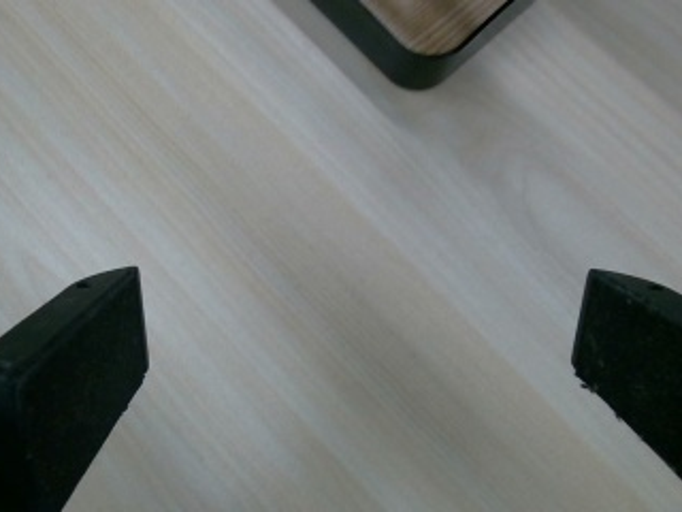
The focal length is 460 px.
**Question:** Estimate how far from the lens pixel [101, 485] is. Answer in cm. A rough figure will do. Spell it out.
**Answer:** Nineteen centimetres.

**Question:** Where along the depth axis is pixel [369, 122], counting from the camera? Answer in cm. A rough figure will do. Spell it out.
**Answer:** Twenty-two centimetres.

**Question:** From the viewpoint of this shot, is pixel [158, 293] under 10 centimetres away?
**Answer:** No.

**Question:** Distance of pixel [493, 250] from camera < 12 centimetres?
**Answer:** No.

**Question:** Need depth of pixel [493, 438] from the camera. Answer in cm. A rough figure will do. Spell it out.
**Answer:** Twenty centimetres.

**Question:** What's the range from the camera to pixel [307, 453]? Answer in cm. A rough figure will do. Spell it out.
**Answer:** Twenty centimetres.

